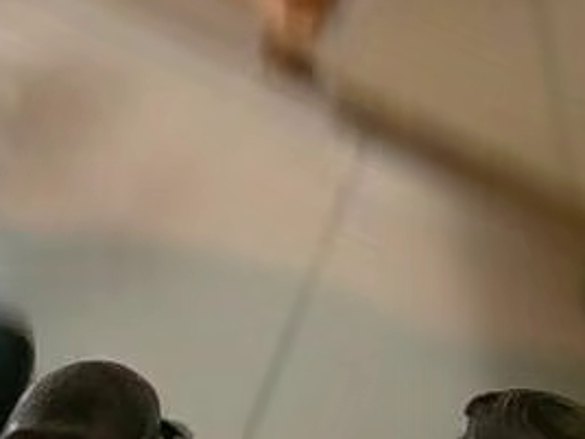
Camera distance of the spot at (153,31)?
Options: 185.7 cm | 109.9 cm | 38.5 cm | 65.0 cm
65.0 cm
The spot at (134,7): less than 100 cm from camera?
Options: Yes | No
Yes
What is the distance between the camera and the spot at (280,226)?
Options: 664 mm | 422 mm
664 mm
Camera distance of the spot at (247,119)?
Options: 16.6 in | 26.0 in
26.0 in
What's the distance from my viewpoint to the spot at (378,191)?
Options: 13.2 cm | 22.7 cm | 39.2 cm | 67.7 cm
67.7 cm
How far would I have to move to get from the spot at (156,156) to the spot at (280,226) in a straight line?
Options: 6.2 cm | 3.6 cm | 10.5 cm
10.5 cm
